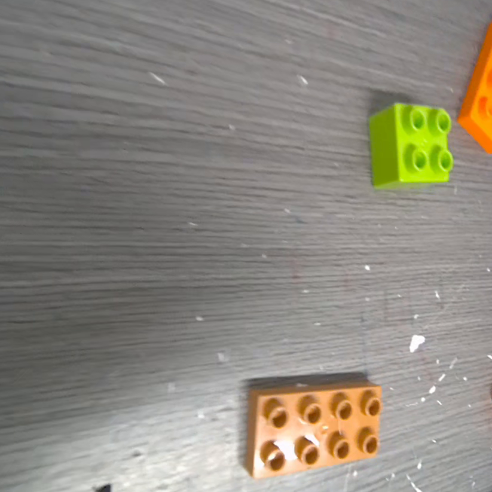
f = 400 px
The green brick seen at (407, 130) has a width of 3.6 centimetres.
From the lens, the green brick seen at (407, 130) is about 17.7 centimetres away.
